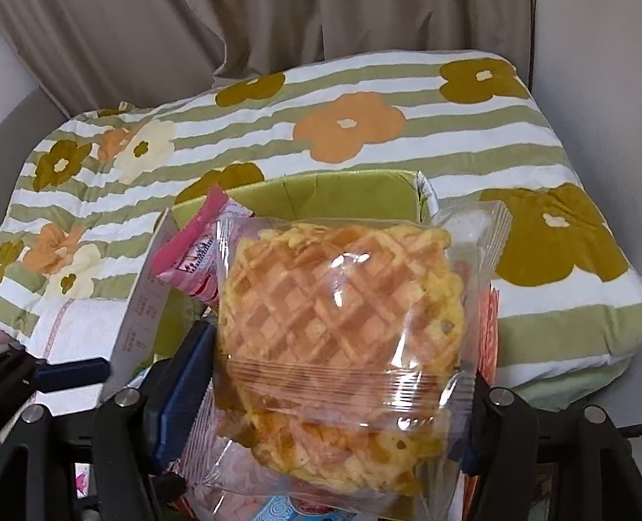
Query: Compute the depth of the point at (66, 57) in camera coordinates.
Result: The point at (66, 57) sits about 103.7 centimeters away.
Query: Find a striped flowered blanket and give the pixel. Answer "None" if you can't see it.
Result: (367, 118)
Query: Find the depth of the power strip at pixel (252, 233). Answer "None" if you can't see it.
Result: None
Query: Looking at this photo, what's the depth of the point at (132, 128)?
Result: Roughly 111.4 centimeters from the viewpoint.
